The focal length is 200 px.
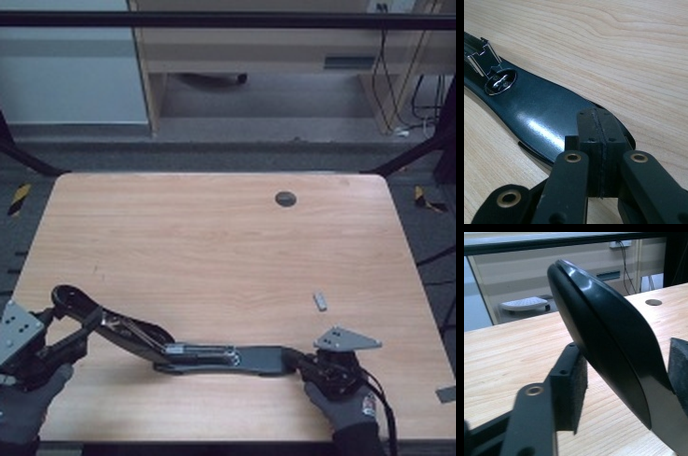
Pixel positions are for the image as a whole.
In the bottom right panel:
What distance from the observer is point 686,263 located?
1326 millimetres

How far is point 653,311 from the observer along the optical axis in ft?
1.715

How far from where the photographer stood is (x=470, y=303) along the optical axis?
1.353 m

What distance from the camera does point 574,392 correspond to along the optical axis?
78mm

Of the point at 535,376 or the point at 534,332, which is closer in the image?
the point at 535,376

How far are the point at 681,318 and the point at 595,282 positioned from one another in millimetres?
483

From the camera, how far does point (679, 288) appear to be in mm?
654

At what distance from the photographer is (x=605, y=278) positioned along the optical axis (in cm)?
163.1

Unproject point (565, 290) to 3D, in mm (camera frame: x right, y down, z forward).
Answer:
(-3, -18, 71)

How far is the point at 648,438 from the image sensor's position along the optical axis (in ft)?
0.781

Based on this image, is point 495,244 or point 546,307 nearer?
point 495,244

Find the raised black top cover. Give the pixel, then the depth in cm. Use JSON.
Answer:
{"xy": [606, 334], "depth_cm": 6.9}

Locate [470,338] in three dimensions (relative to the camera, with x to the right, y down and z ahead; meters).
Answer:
(-0.232, -0.012, 0.495)

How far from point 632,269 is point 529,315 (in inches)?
39.69

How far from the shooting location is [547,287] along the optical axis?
5.036 ft

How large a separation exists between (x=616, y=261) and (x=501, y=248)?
89.1cm

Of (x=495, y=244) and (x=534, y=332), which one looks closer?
(x=534, y=332)

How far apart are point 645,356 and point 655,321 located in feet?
1.449
